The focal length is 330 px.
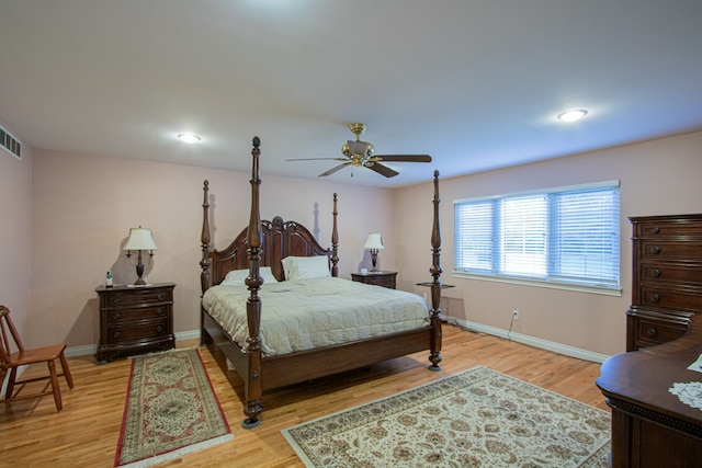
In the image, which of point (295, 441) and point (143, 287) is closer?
point (295, 441)

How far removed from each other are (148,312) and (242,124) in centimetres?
264

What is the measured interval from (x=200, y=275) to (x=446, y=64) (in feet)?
13.6

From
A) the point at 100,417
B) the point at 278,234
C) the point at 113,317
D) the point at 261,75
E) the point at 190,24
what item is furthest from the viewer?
the point at 278,234

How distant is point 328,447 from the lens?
2201 mm

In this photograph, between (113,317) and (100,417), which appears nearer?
(100,417)

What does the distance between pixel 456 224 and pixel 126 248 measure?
184 inches

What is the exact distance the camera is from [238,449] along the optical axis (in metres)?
2.19

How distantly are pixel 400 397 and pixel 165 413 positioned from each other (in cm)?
196

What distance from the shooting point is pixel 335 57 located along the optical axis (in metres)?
1.86

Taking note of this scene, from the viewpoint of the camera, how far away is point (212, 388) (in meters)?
3.07

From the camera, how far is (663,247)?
2707 mm

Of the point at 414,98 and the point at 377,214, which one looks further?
the point at 377,214

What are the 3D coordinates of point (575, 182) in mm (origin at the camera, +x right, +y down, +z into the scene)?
(2698, -620, 3912)

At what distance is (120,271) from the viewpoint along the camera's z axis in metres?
4.16

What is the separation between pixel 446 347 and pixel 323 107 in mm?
3314

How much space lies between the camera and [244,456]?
6.95 feet

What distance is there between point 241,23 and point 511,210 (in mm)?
4268

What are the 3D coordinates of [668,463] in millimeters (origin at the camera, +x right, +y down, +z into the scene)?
(1085, 783, 1111)

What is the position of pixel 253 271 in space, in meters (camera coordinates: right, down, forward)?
(-0.76, 0.29, 2.55)

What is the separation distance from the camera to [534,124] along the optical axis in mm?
2914

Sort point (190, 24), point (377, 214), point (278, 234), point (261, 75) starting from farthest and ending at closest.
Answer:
point (377, 214) > point (278, 234) > point (261, 75) > point (190, 24)

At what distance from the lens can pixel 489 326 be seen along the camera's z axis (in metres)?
4.85
